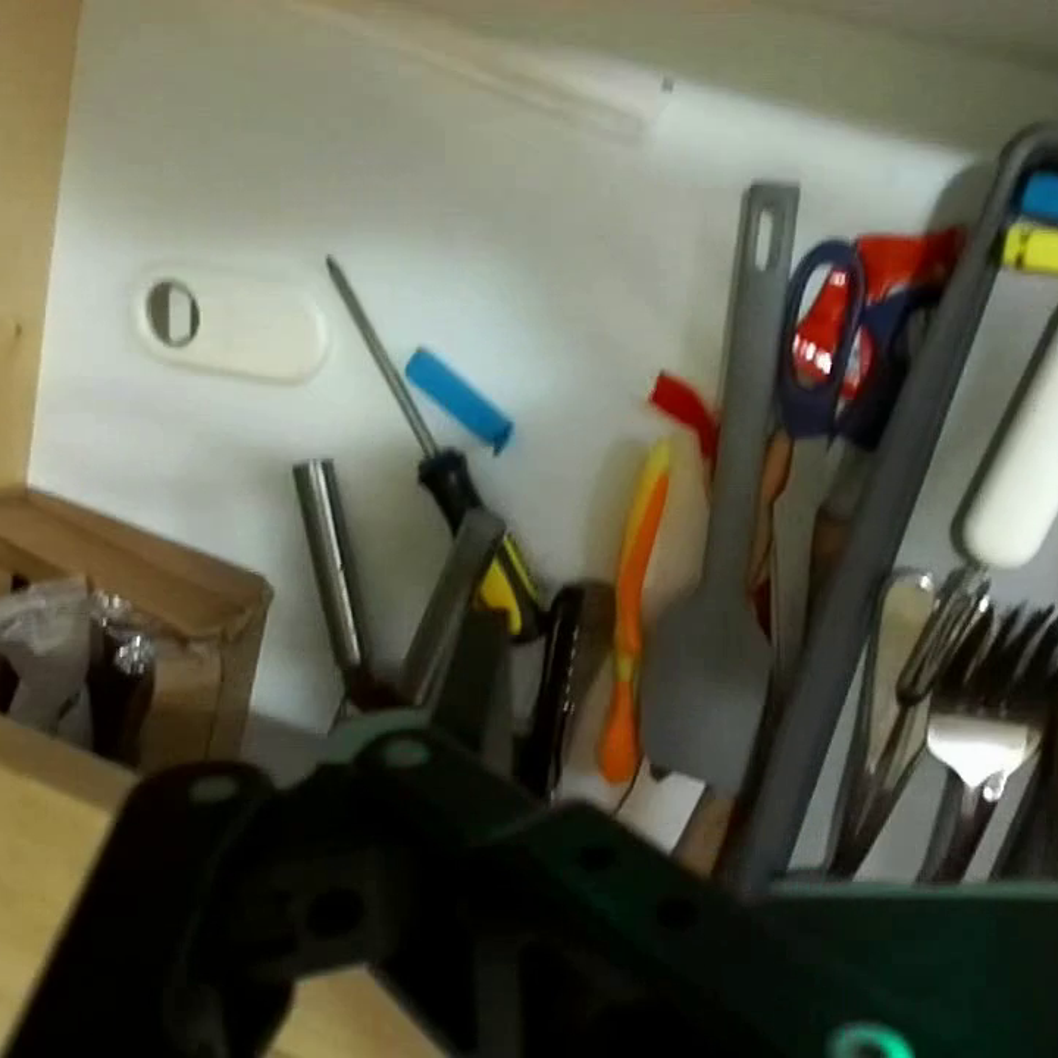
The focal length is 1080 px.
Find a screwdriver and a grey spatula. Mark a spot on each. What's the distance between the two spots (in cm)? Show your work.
Screwdriver: pixel (510, 570), depth ~ 48.0 cm
Grey spatula: pixel (707, 663), depth ~ 47.0 cm
Offset in the image plane ~ 9.5 cm
Depth offset = 48.0 - 47.0 = 1.0 cm
Distance = sqrt(offset in the image plane**2 + depth offset**2) = sqrt(9.5**2 + 1.0**2) = 9.6 cm
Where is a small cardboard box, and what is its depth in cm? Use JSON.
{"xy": [34, 538], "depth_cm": 52.8}
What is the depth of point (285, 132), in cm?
48.5
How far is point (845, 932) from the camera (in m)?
0.091
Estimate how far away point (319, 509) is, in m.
0.508
